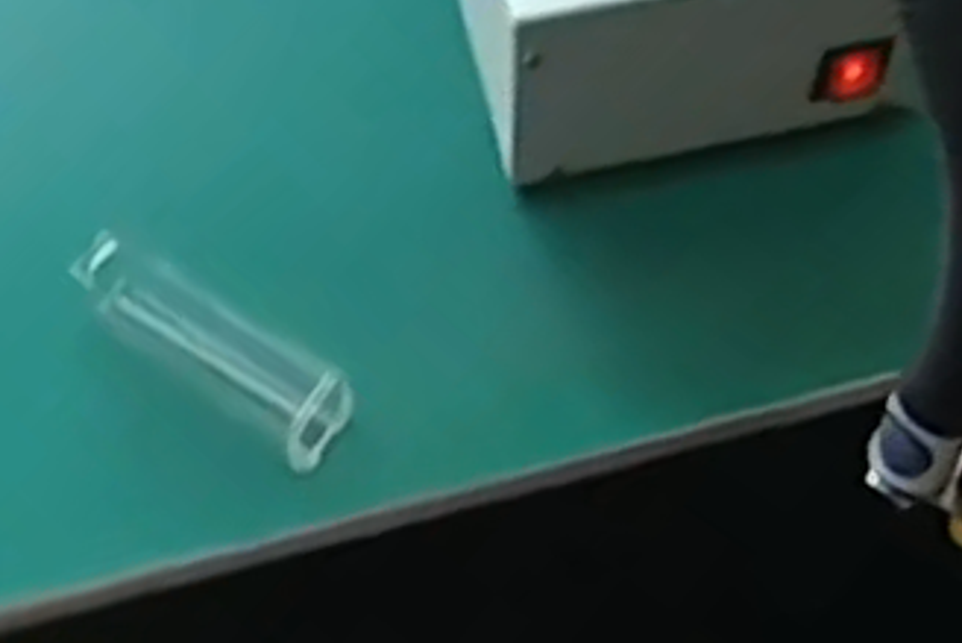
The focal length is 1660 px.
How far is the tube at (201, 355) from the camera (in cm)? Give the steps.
Endpoints: (89, 245), (338, 437)
True size ≈ 10.4 cm
Size in pixels = sqrt((338 - 89)^2 + (437 - 245)^2) = 314 px
Depth = focal length * true size / size in pixels = 1660 * 10.4 / 314 = 55.0 cm
